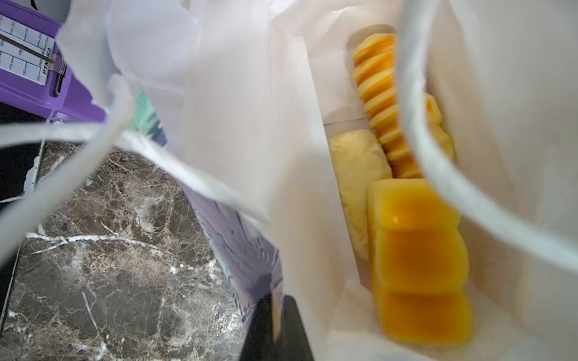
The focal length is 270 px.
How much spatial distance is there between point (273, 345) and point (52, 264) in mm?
357

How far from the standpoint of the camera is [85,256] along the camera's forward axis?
0.305 m

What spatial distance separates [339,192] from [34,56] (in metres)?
0.292

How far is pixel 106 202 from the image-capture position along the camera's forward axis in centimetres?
30.5

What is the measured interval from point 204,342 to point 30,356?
202 mm

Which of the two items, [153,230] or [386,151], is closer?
[386,151]

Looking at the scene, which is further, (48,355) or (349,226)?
(48,355)

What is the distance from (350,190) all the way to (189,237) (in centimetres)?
18.2

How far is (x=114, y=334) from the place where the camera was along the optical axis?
0.303 meters

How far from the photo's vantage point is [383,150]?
0.225 metres

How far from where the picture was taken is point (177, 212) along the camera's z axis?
302 mm

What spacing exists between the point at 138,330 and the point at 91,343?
0.056 meters

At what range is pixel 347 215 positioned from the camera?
0.229 m

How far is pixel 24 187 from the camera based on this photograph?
0.351 metres

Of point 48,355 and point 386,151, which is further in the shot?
point 48,355

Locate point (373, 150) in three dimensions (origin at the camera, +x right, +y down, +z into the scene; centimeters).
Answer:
(6.6, -2.3, 22.3)

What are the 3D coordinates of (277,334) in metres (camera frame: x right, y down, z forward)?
(-0.004, 0.039, 0.079)

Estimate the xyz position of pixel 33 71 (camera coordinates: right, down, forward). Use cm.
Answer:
(-23.1, -9.2, 22.4)

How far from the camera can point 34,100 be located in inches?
9.25

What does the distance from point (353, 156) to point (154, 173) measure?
8.60 inches

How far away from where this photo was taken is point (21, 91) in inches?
8.80
